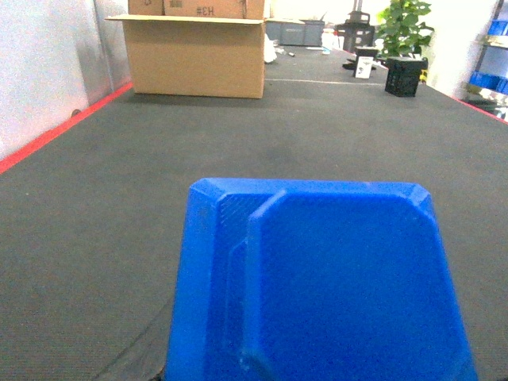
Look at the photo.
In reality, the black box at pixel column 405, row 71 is 0.12 m wide.
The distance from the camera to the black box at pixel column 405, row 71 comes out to 1.22 m.
